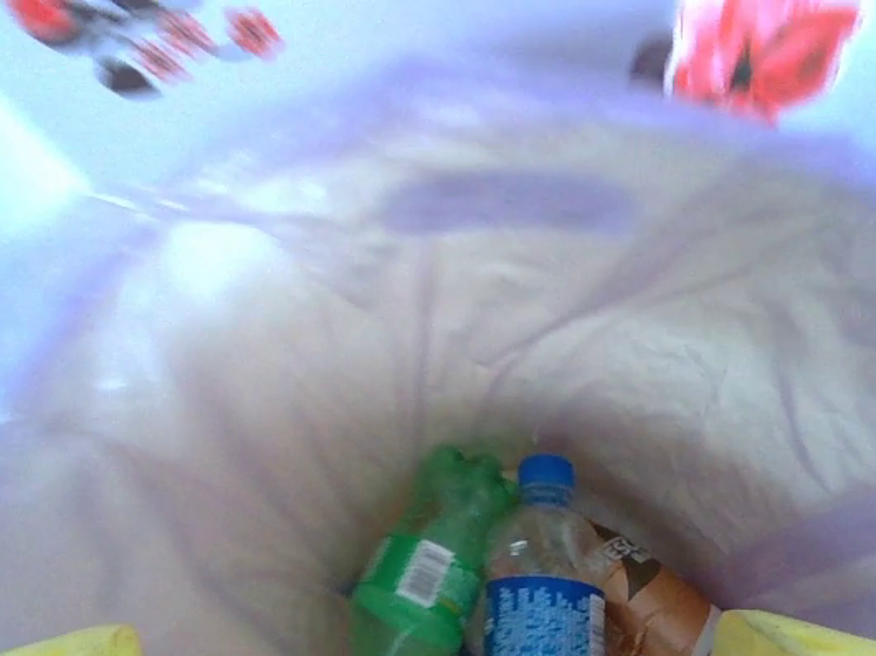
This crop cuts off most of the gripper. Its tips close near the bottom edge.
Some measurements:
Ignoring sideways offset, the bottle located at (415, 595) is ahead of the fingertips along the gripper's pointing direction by 177 millimetres.
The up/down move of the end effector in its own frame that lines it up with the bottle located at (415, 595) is 149 millimetres down.
